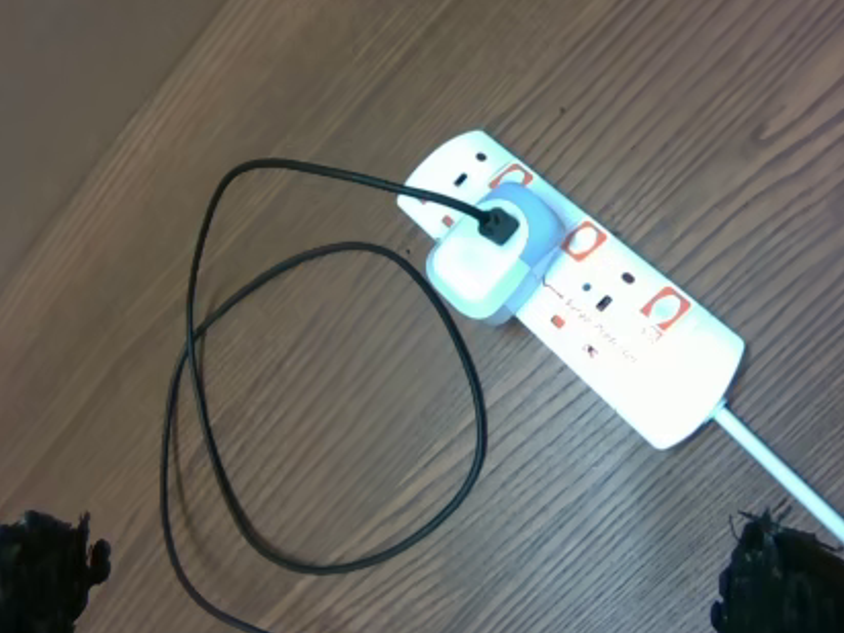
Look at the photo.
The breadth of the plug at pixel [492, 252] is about 6.8 cm.
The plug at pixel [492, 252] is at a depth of 33.0 cm.
